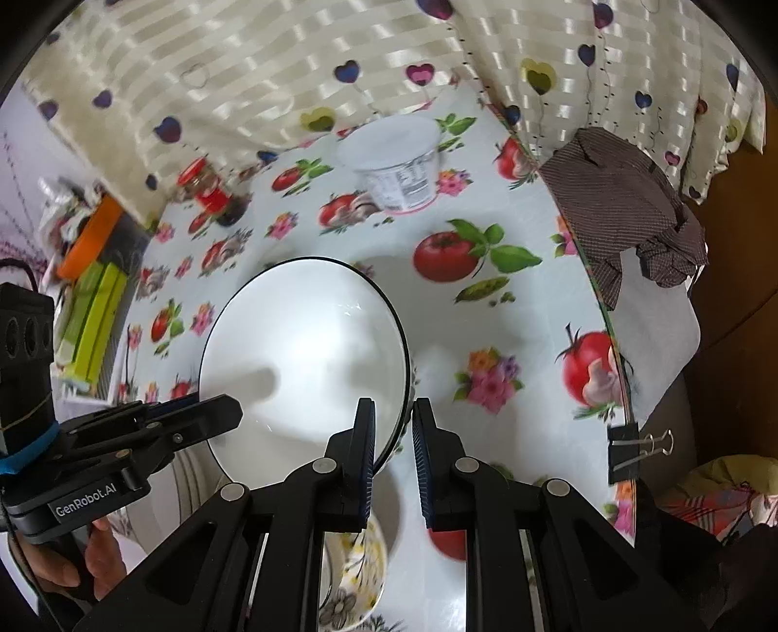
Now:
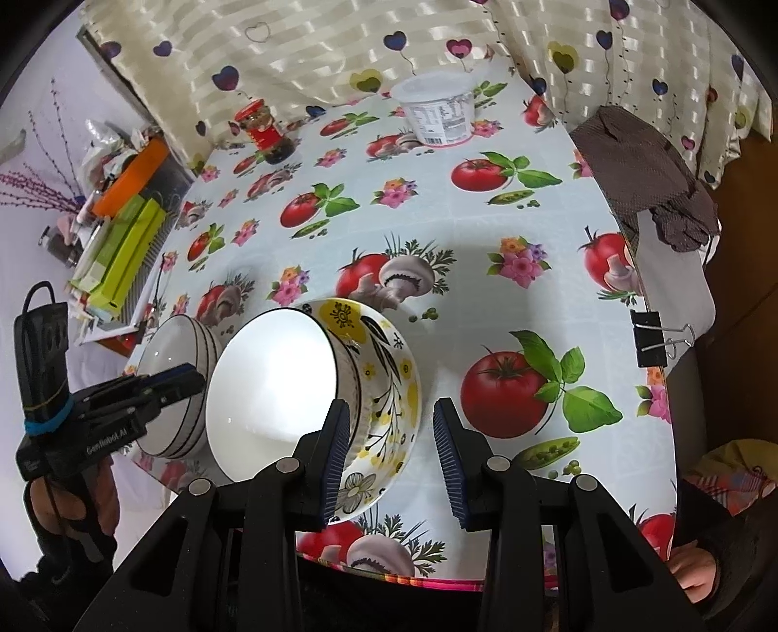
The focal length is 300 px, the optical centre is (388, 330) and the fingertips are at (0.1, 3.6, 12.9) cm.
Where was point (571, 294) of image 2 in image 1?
[544, 418]
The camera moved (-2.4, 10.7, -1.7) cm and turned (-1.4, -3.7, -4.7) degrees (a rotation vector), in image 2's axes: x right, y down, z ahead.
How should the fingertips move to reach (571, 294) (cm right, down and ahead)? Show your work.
Same point in image 1: (544, 418)
Lens distortion: too large to triangulate
Estimated depth ≈ 22.1 cm
Right of the camera ≈ 15.7 cm
Down from the camera ≈ -3.1 cm
Offset = (right, down, depth) - fingertips = (15.7, -3.1, 22.1) - (0.1, 3.6, 12.9) = (15.6, -6.7, 9.2) cm
If I closed now, would that point be between the fingertips? no
